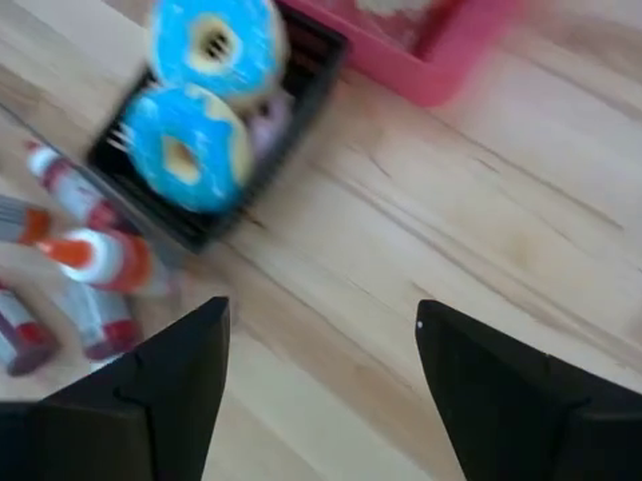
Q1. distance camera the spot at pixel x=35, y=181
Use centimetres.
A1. 34.1 centimetres.

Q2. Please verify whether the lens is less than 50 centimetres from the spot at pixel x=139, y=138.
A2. Yes.

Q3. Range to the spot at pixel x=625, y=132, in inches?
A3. 10.7 inches.

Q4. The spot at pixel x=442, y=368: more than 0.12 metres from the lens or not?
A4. No.

